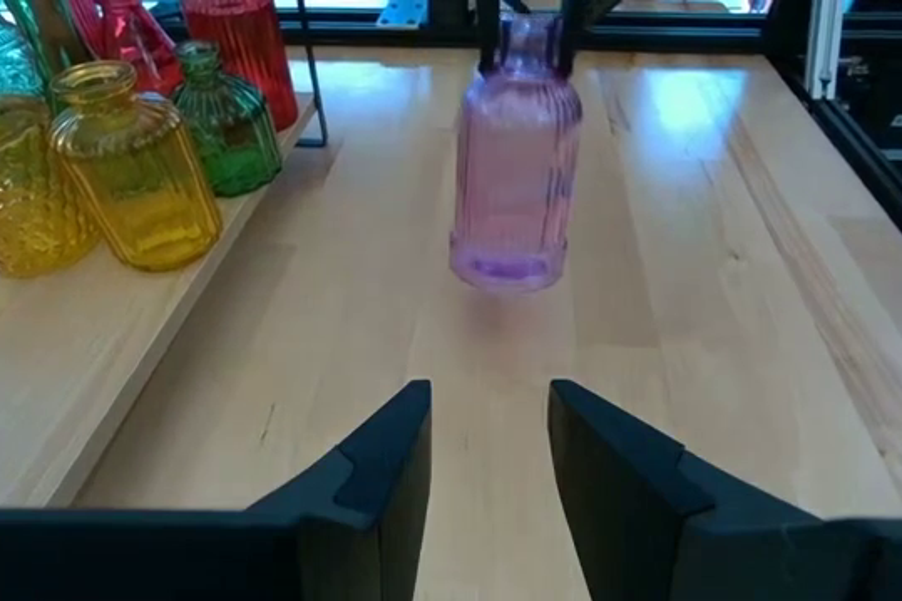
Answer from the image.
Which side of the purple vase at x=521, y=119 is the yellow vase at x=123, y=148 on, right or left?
left
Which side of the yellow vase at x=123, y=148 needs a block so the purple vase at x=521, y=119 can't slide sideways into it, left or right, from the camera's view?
right
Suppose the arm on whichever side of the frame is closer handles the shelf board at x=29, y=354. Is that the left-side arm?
yes
